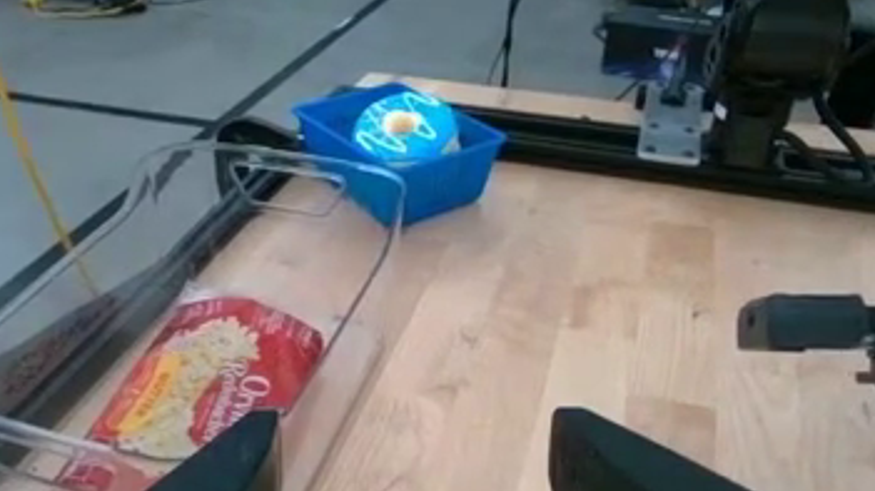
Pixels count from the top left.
Say whether the red food packet is less than 20 cm from the pincer tips. (Y/N)
Answer:
N
